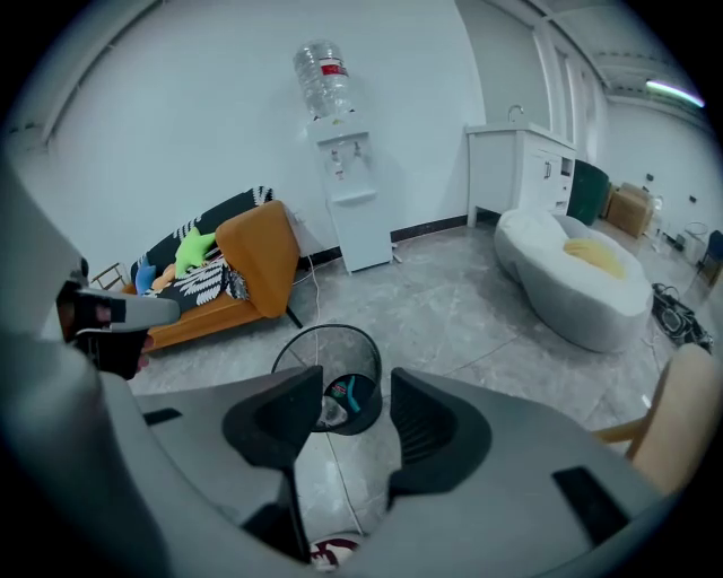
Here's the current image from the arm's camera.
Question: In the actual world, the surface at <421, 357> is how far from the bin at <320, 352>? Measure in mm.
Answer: ~339 millimetres

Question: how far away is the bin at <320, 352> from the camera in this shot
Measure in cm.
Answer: About 42.7 centimetres from the camera.

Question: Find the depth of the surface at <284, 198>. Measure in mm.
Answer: 931 millimetres from the camera.

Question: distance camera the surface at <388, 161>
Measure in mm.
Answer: 935 millimetres or so.

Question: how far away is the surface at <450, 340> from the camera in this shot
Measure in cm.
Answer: It's 55.3 centimetres away.

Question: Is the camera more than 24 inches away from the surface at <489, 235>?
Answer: Yes.

